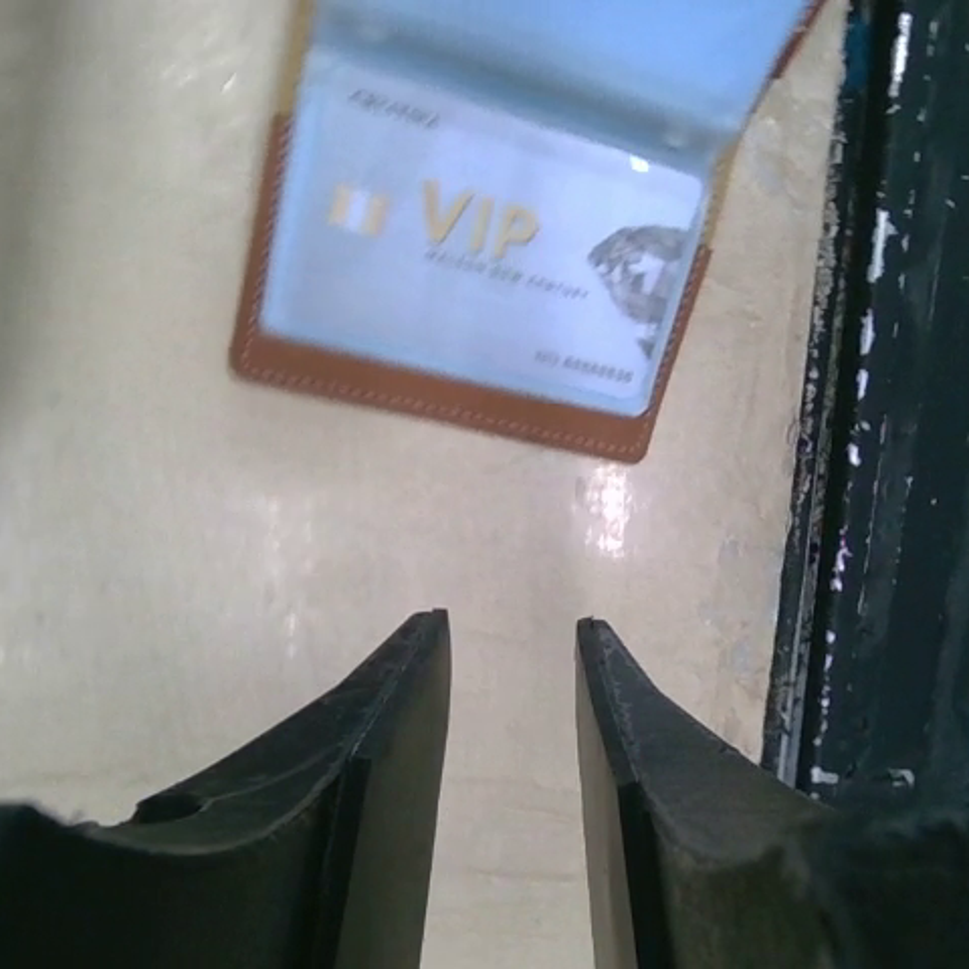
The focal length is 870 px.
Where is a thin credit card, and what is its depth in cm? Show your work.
Pixel: (487, 241)
Opposite edges: (286, 190), (683, 289)
Size in the image = sqrt((683 - 286)**2 + (289 - 190)**2) = 409 px
Real size ~ 9.3 cm
Distance from the camera = focal length * real size / size in the image = 870 * 9.3 / 409 = 19.8 cm
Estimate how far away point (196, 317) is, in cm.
19.2
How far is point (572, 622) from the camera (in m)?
0.243
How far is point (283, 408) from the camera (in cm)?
20.4
